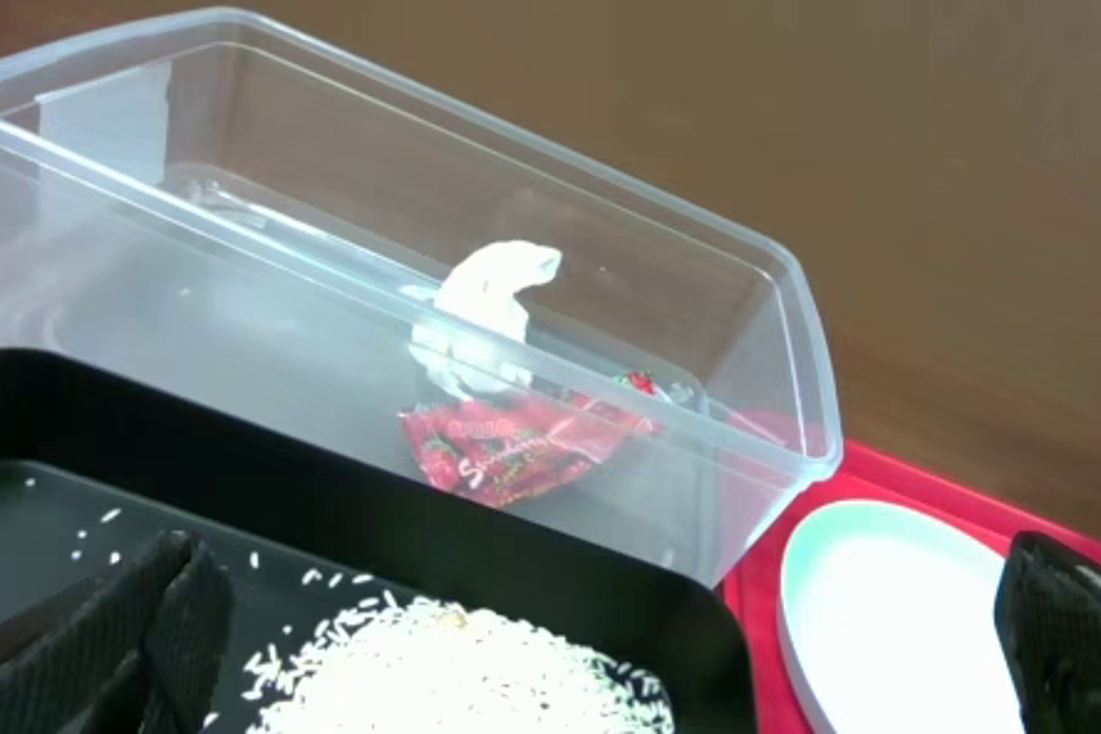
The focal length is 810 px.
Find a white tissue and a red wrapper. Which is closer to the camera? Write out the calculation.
White tissue: at (504, 266), depth: about 37.8 cm
Red wrapper: at (499, 452), depth: about 27.6 cm
Comparison: 27.6 < 37.8
Answer: red wrapper
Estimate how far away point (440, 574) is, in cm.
28.1
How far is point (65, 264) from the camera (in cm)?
26.5
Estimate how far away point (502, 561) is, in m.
0.28
